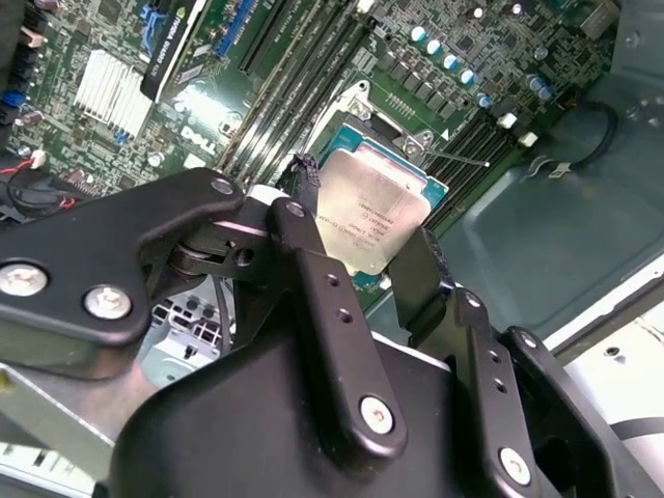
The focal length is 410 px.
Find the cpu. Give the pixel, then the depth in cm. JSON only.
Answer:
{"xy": [372, 214], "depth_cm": 15.2}

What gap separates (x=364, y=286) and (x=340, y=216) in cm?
21.3

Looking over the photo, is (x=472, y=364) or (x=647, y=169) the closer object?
(x=472, y=364)

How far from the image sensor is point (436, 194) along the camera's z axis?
14.9 cm

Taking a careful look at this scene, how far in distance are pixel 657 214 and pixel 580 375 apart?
9.83 inches

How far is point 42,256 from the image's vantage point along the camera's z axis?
0.204ft

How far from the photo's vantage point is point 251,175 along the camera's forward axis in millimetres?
303

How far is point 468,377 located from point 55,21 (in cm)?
31.5

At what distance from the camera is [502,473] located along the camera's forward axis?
0.06 m

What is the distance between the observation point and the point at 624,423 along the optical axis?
32.3 centimetres

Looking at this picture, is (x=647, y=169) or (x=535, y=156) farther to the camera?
(x=535, y=156)

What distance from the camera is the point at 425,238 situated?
14.8cm

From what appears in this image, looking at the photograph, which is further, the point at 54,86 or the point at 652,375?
the point at 652,375

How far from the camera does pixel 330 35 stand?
0.836 ft

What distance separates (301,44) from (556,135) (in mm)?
177

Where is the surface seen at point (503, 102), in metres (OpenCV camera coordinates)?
(0.114, -0.095, 0.270)

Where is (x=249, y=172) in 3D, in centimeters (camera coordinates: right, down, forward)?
(-5.9, -5.3, 30.1)

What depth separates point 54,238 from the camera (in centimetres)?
6.7
